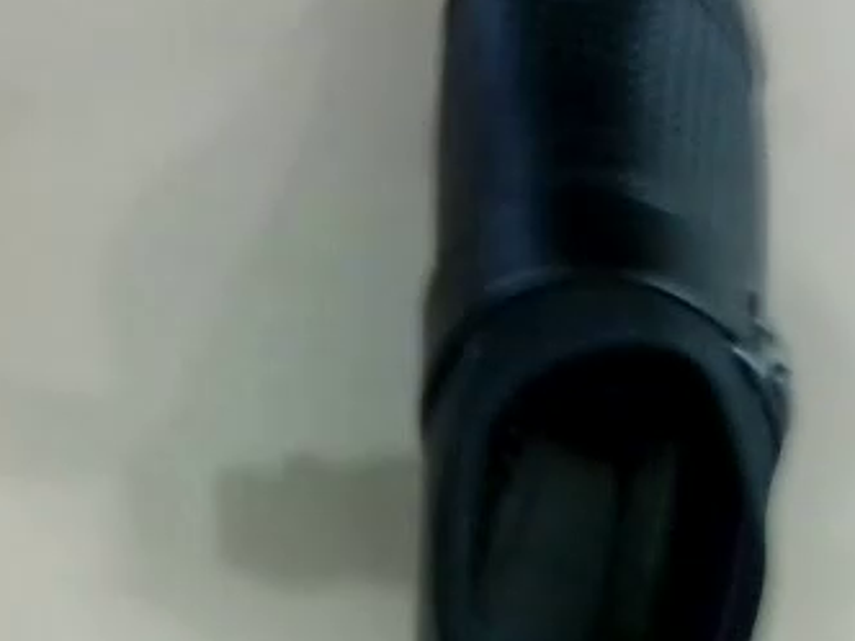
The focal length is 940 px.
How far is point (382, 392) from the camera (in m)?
0.259
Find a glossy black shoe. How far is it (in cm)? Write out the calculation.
Position in the image: (578, 186)
Edge pixels: (427, 318), (769, 335)
Apparent span = sqrt((769 - 427)^2 + (335 - 318)^2) = 342 px
Physical span ≈ 7.0 cm
Depth = focal length * physical span / apparent span = 940 * 7.0 / 342 = 19.2 cm
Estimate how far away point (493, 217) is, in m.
0.184
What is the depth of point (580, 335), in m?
0.161
